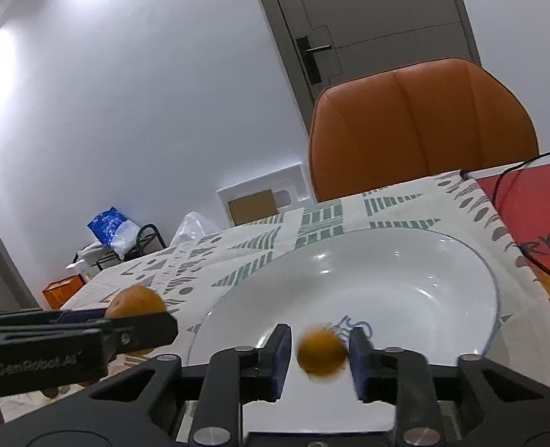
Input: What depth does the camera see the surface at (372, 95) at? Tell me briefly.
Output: Roughly 70.4 centimeters.
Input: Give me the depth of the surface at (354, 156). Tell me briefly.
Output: 68.5 centimeters or so.
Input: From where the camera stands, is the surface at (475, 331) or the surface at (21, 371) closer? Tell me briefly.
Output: It's the surface at (21, 371).
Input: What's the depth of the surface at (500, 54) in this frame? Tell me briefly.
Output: About 111.8 centimeters.
